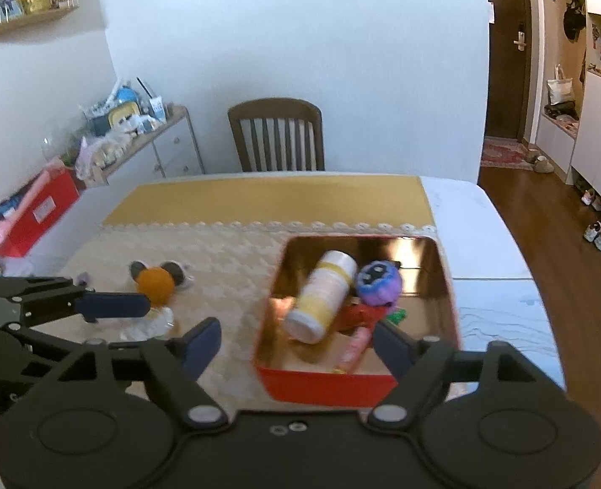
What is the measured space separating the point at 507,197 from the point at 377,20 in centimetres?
150.2

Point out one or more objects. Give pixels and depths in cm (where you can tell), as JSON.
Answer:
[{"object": "wooden chair", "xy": [276, 136], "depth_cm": 122.4}, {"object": "clear round lid", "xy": [150, 325]}, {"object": "red tin box", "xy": [327, 384], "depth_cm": 24.1}, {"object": "pink tube", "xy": [354, 344], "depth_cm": 29.4}, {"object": "purple toy", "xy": [379, 281], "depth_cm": 31.6}]

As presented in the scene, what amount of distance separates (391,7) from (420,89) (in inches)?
13.65

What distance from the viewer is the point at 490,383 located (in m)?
0.061

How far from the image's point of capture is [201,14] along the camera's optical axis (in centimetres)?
96.5

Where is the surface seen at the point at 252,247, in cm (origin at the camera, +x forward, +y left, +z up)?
(47.2, 7.2, -0.4)

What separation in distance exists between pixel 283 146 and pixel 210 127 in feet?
1.154

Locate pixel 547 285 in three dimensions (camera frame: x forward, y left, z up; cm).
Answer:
(118.7, -122.2, -19.4)

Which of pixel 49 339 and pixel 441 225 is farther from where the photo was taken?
pixel 441 225

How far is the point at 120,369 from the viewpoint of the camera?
0.244 ft

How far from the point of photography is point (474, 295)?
34.7cm

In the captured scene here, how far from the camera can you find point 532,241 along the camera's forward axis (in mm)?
1427

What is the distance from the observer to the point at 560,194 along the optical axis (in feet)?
5.686

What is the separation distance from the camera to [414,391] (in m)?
0.063

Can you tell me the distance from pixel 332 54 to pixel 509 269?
1.011 m

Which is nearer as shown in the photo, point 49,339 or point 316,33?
point 49,339

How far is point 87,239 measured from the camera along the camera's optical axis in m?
0.572
